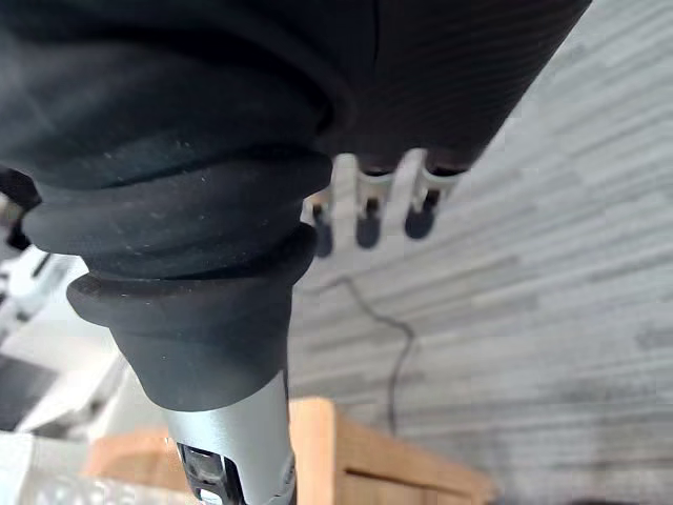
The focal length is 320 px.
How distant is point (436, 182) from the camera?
0.422ft

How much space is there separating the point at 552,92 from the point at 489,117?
0.914 m

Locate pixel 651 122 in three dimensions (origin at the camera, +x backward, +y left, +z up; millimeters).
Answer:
(-580, -602, 268)

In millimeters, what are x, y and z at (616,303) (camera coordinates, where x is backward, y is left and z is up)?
(-502, -456, -59)

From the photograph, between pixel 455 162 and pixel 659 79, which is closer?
pixel 455 162

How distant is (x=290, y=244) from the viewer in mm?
67

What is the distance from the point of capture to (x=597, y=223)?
56.5 cm

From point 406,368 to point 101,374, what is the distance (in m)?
0.578

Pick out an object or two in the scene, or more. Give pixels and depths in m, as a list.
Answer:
- grey plank floor (589, 264): 0.547 m

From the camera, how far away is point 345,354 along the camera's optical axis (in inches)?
30.29

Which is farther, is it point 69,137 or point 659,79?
point 659,79

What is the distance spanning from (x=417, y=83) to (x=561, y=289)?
2.062 ft

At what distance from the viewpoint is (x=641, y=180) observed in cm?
55.0

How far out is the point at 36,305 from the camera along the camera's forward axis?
549 millimetres

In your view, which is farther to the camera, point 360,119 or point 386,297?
point 386,297

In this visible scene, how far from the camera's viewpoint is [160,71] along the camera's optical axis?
42 millimetres

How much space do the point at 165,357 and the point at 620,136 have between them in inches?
33.57

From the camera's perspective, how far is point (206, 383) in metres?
0.068
